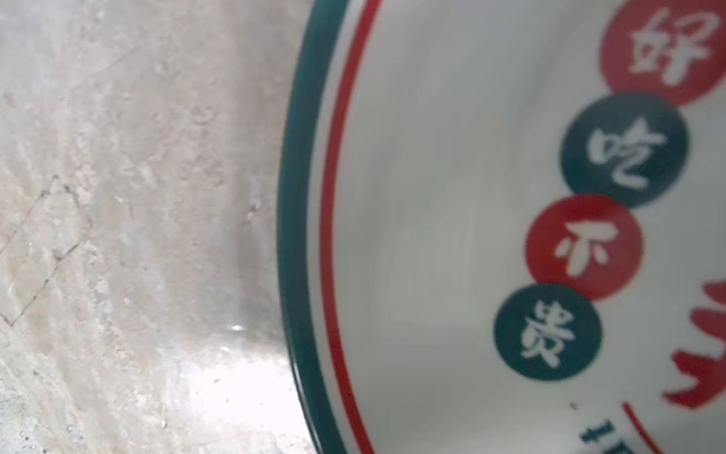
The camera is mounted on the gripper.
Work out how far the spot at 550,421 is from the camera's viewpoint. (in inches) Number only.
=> 4.1
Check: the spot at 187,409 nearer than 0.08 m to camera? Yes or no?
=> no
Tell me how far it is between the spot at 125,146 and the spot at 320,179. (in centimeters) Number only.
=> 5.7
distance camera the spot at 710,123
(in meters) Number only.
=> 0.092
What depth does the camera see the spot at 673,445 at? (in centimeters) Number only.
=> 10.0
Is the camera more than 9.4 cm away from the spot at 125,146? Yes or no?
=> yes
